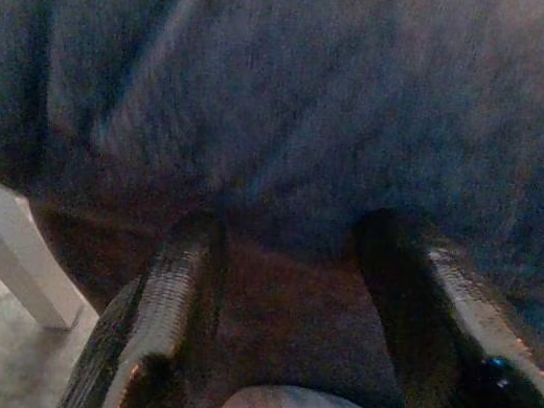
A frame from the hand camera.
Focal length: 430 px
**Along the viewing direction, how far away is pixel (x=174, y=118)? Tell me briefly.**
0.091 metres, roughly.

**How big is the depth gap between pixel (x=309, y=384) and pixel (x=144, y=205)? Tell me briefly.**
Pixel (x=309, y=384) sits 0.169 metres further back.

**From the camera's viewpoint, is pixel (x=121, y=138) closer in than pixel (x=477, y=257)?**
yes

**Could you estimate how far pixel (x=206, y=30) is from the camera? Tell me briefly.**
Somewhere near 0.086 metres.

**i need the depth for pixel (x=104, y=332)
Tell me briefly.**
I'd estimate 0.062 metres.

